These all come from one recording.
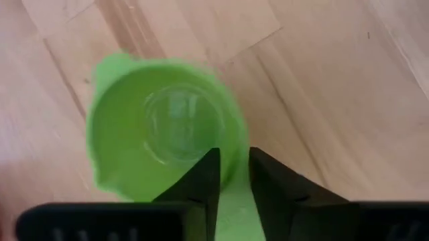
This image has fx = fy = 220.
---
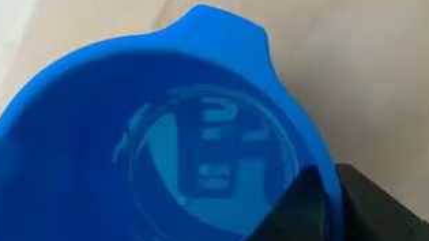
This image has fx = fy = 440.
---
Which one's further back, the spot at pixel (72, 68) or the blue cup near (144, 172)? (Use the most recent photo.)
blue cup near (144, 172)
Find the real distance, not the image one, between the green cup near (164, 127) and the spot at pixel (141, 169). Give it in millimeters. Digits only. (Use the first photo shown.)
30
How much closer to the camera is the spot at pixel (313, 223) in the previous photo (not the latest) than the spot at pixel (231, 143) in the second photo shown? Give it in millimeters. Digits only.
80
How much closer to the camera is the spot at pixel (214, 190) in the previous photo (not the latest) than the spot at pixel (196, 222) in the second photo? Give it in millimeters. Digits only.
58
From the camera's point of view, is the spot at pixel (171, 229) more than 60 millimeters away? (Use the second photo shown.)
Yep.
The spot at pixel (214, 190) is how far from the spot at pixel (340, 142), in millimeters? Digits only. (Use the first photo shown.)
86
